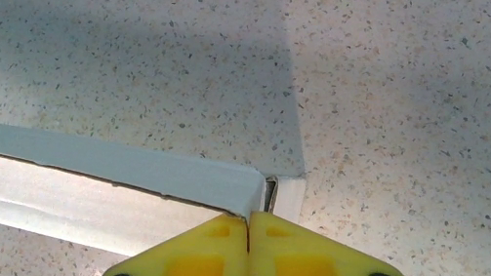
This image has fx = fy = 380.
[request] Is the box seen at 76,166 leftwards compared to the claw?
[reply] Yes
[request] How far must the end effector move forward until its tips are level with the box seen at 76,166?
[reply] 21 millimeters
